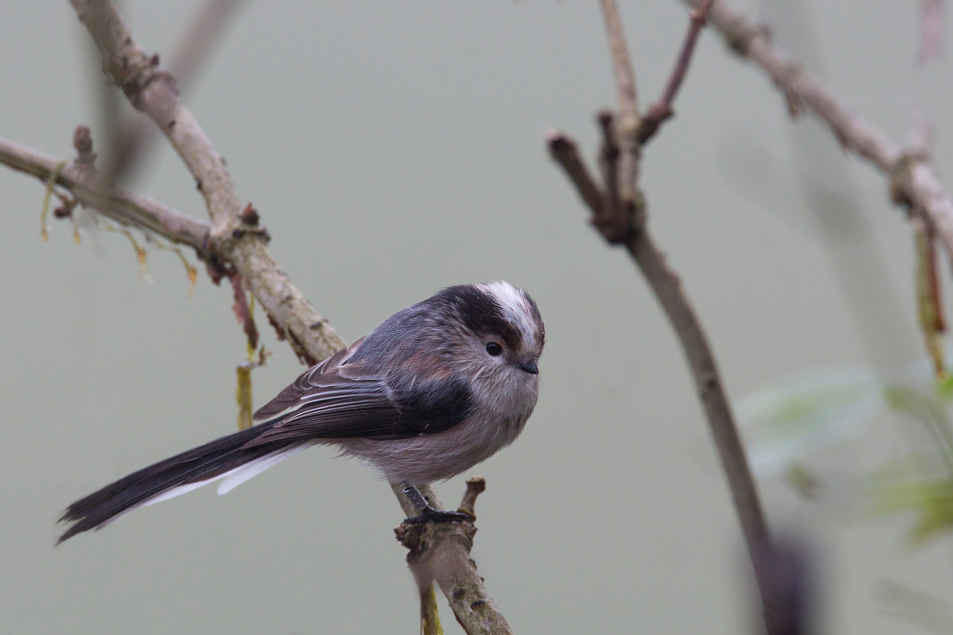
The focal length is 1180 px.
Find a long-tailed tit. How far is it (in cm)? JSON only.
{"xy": [375, 404], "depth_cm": 29.4}
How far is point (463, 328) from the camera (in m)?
0.299
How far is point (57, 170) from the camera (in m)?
0.295
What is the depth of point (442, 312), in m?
0.302
